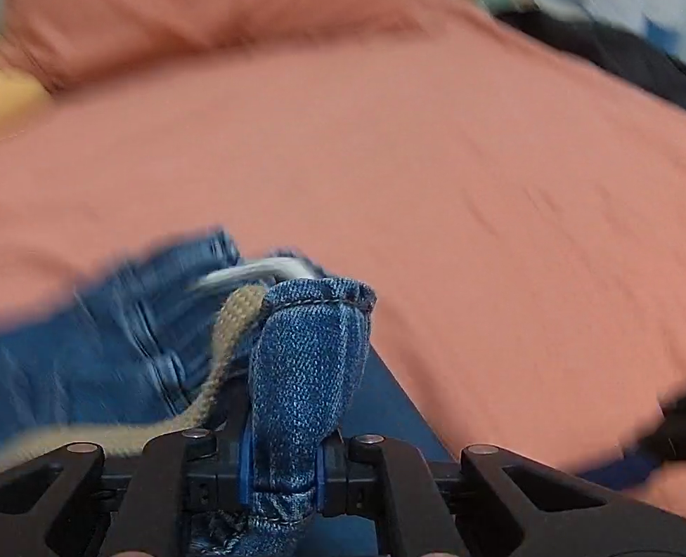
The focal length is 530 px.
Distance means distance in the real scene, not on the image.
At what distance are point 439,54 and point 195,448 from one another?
0.73 meters

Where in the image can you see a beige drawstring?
(226, 352)

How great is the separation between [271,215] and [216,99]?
245mm

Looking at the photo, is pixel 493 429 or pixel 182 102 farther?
pixel 182 102

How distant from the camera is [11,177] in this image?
17.88 inches

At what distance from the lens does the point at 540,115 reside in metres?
0.58

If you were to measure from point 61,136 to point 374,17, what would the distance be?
525 mm

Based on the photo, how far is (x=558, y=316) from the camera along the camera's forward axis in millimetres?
348

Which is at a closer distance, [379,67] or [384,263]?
[384,263]

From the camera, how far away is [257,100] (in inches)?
22.40

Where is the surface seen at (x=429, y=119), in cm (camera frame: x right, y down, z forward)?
(9.7, -17.4, 54.8)

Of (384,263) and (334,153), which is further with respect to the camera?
(334,153)

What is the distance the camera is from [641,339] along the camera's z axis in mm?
335

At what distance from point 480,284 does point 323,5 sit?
0.58 meters

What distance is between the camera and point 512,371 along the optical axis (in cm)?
31.3

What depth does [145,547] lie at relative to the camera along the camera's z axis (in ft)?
0.20

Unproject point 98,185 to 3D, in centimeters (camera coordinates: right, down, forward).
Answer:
(-22.5, -8.8, 43.6)

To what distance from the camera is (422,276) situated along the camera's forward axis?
370 mm
